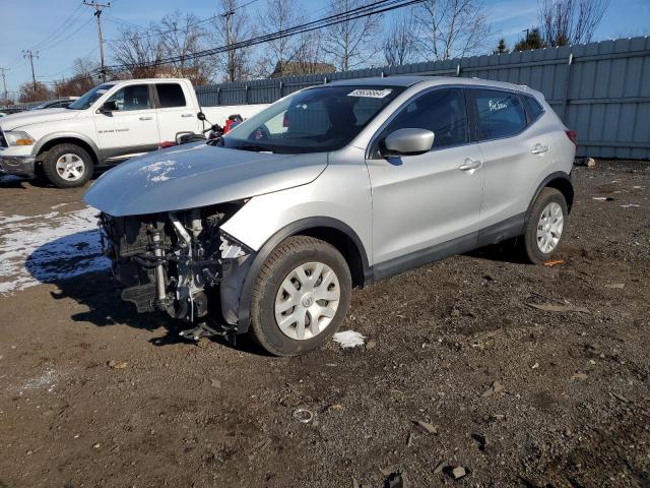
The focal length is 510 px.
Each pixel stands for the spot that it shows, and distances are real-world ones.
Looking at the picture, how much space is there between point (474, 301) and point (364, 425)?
1.99 m

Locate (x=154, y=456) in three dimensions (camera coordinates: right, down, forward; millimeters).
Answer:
(-827, 1034, 2477)

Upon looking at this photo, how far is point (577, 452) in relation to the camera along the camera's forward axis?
2.46m

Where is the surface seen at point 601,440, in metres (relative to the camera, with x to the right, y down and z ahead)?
(1.39, 0.98, 2.55)

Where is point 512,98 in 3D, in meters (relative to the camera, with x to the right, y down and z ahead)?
(1.79, -1.39, 4.87)

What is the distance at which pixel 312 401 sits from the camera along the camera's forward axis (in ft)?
9.60

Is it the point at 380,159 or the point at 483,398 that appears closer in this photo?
the point at 483,398

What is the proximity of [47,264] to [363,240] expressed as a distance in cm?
362

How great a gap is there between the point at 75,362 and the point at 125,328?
516 millimetres

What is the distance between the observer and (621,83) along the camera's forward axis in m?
11.3

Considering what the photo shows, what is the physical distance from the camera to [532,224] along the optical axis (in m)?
4.92

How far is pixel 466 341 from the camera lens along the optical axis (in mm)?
3627

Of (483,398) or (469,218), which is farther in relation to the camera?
(469,218)

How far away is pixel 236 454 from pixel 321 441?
0.43 meters

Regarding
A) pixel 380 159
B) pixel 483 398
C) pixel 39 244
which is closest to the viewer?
pixel 483 398

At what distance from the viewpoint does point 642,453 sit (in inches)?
96.0

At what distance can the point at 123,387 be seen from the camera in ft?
10.1

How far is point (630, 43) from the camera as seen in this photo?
1105cm

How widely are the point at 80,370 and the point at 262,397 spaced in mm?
1262

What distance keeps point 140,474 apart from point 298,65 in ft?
137

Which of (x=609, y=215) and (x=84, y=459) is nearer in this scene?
(x=84, y=459)

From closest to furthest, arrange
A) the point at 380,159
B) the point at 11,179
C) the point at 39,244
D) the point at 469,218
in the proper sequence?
1. the point at 380,159
2. the point at 469,218
3. the point at 39,244
4. the point at 11,179

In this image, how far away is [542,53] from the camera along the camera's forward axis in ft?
41.1
